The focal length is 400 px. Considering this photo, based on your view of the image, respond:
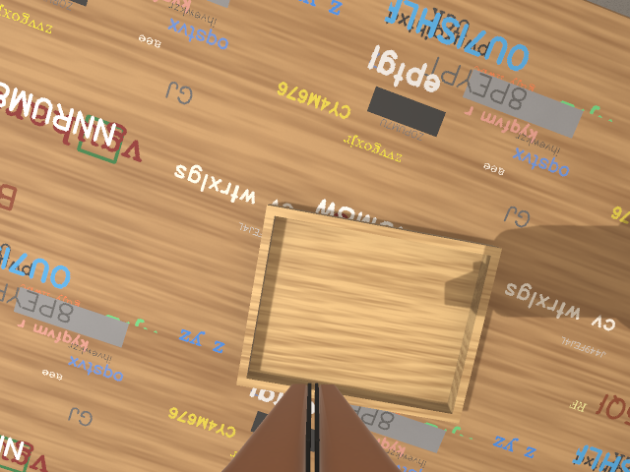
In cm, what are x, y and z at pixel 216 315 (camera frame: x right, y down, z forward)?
(-5.5, 4.4, 22.3)

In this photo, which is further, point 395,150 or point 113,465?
point 113,465

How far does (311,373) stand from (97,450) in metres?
0.13

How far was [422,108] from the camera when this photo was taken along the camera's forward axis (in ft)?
0.69

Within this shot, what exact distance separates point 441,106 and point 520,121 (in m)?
0.04

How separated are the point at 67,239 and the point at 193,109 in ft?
0.33

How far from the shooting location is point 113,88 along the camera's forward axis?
0.21 m

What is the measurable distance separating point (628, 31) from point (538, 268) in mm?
129

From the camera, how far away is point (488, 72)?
0.21m

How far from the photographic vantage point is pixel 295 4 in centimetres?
20.2

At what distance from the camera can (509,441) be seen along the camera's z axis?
0.23m

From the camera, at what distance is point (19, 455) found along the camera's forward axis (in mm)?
233

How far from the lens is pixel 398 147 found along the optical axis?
0.21 meters

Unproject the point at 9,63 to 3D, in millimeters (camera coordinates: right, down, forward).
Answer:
(-158, -89, 206)

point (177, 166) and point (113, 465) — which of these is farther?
point (113, 465)

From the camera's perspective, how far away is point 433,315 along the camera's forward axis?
22.0 cm

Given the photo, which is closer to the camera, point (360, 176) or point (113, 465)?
point (360, 176)

